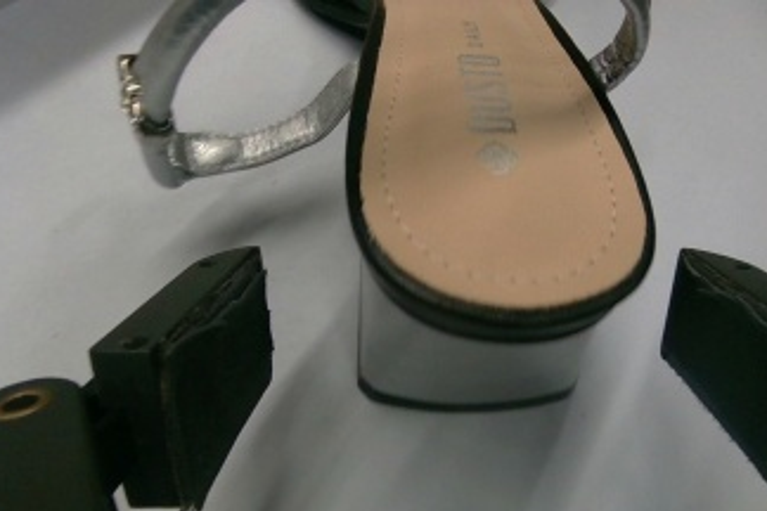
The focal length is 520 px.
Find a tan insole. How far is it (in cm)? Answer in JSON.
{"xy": [503, 209], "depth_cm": 8.2}
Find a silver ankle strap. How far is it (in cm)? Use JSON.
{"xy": [183, 154], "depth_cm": 11.6}
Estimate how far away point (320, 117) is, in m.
0.127
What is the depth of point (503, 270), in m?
0.076
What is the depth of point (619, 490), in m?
0.114
